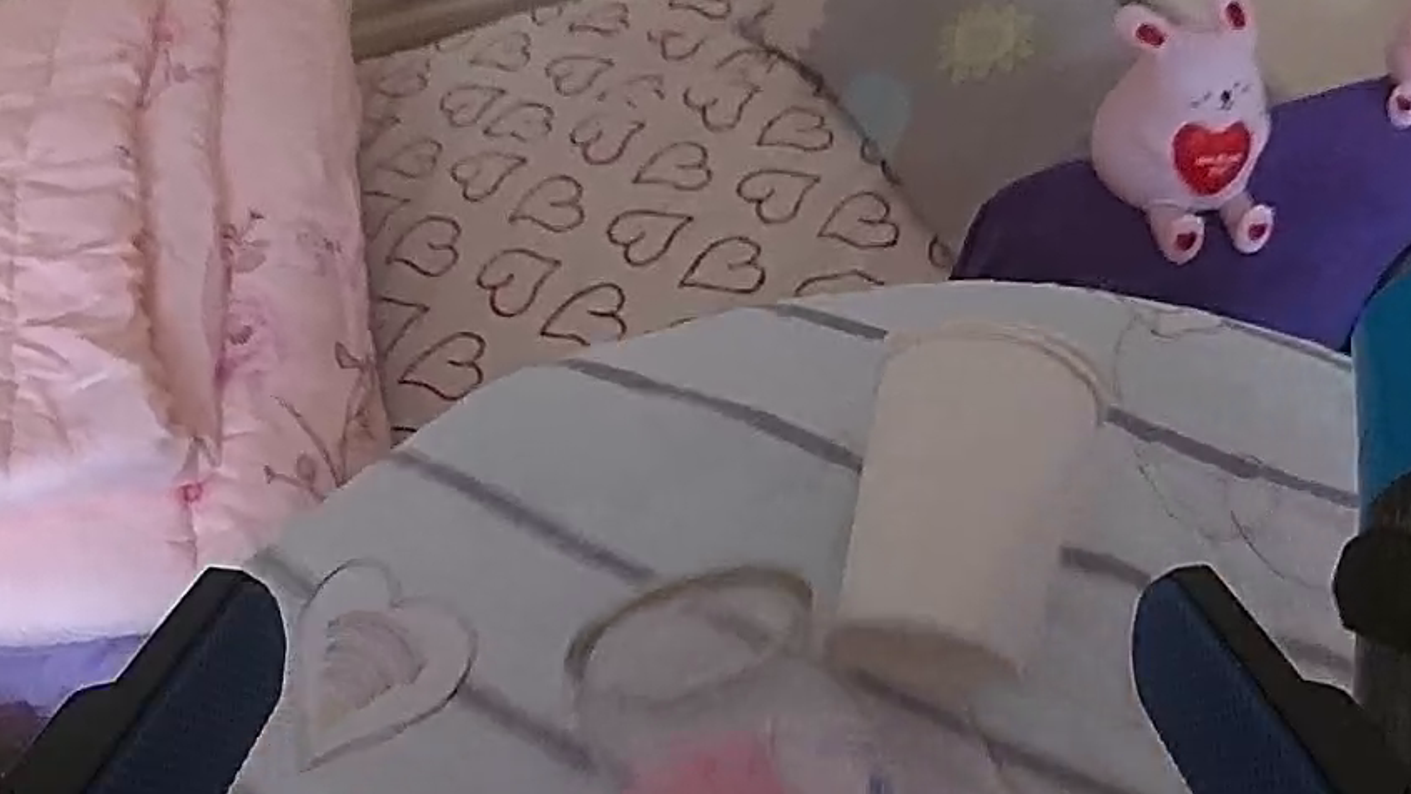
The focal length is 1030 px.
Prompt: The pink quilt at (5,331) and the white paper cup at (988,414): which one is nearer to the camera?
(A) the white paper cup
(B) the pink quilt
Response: (A) the white paper cup

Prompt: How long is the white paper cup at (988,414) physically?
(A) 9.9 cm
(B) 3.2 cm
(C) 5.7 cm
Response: (A) 9.9 cm

